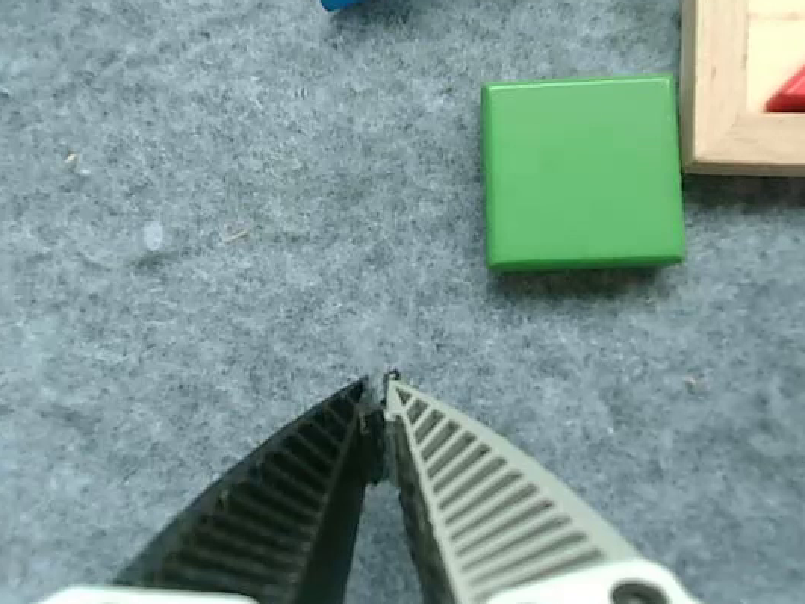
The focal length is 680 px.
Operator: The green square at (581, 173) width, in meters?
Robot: 0.035 m
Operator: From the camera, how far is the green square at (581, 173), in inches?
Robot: 4.9 in
